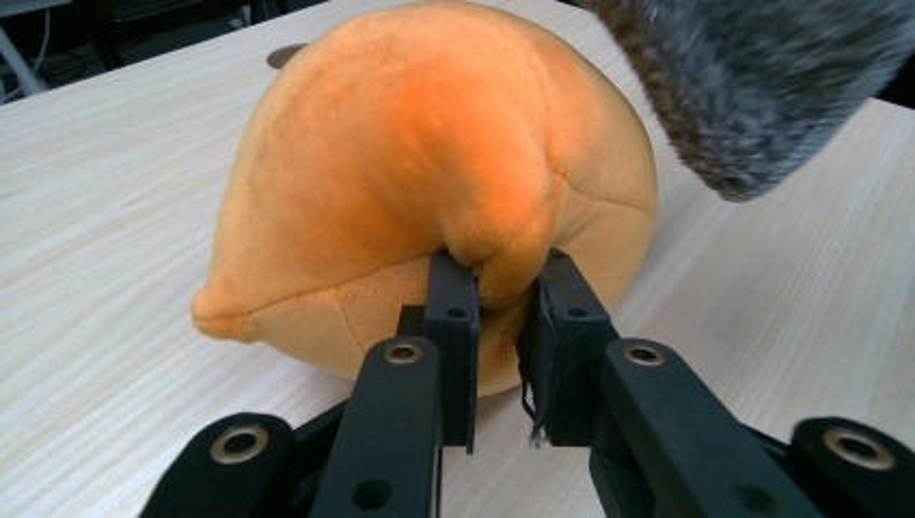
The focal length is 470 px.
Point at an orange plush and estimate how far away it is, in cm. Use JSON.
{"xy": [443, 134], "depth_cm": 8.3}
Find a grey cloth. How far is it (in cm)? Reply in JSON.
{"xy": [760, 70], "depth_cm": 11.4}
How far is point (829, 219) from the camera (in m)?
0.250
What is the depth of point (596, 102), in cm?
11.3
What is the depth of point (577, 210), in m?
0.098
